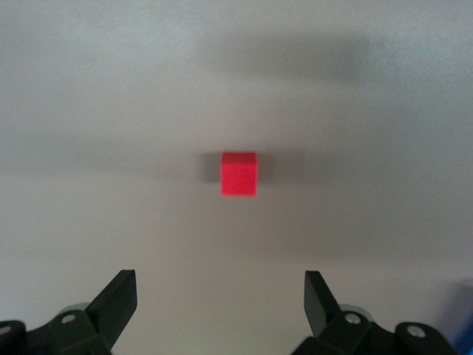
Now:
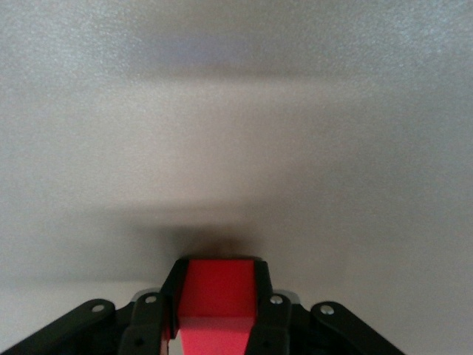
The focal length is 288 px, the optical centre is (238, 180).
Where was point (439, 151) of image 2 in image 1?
[354, 102]
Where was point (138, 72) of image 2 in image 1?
[225, 52]
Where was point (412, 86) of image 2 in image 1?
[341, 70]
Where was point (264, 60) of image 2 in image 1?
[279, 52]
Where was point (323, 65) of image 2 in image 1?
[303, 57]
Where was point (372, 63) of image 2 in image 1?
[324, 58]
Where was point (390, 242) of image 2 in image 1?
[333, 150]
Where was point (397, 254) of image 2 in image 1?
[336, 158]
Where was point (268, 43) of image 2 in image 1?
[281, 46]
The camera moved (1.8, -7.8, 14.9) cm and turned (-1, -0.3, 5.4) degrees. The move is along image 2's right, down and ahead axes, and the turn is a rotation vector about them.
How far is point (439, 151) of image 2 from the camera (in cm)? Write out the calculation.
In image 1: (354, 102)
Lens distortion: small
Corrected for the turn = (354, 102) rotated by (1, 0.3, -5.4) degrees = (348, 86)
Disparity in x = 348 - 439 = -91 px
Pixels from centre = 348 - 238 = 110 px
Depth = (focal length × move right - pixels from centre × move ahead) / disparity = (288 × 1.8 - 110 × 14.9) / (-91) = (518.4 - 1639) / (-91) = -1120.6 / (-91) = 12.3 cm
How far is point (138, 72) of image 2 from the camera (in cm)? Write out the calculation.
In image 1: (225, 52)
Lens distortion: small
Corrected for the turn = (225, 52) rotated by (1, 0.3, -5.4) degrees = (214, 48)
Disparity in x = 214 - 138 = 76 px
Pixels from centre = 214 - 238 = -24 px
Depth = (focal length × move right - pixels from centre × move ahead) / disparity = (288 × 1.8 - (-24) × 14.9) / 76 = (518.4 - (-357.6)) / 76 = 876 / 76 = 11.5 cm
